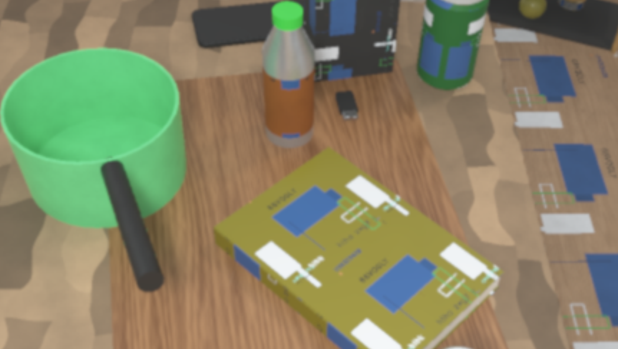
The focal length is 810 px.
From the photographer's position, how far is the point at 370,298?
0.756 metres

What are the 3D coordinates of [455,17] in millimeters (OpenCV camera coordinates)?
(164, -174, 918)

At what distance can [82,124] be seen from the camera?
0.944m

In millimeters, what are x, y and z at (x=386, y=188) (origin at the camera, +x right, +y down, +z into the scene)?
(81, 15, 852)

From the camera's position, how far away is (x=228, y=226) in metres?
0.815

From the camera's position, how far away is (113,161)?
0.778 meters

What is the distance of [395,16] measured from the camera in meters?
0.960

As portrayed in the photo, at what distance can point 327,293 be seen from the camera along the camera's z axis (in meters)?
0.759

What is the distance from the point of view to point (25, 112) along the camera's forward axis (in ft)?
2.870

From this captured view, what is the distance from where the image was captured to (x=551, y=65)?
2482 mm

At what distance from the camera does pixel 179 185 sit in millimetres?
883
